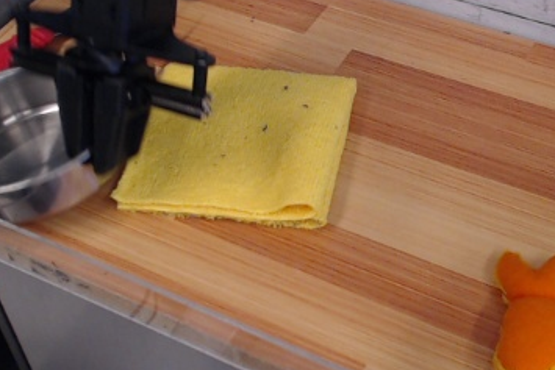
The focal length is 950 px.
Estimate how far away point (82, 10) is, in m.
0.41
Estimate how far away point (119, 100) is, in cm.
41.5
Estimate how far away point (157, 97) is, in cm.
41.9
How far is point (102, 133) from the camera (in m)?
0.43
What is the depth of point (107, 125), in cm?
42.4
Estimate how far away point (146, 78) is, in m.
0.42
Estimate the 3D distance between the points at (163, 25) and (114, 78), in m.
0.04
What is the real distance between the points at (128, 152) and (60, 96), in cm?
4.1
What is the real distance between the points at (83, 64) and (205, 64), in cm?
6.2
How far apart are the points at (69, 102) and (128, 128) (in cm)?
3.0
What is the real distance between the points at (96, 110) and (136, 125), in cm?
2.0
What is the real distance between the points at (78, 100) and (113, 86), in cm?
2.2
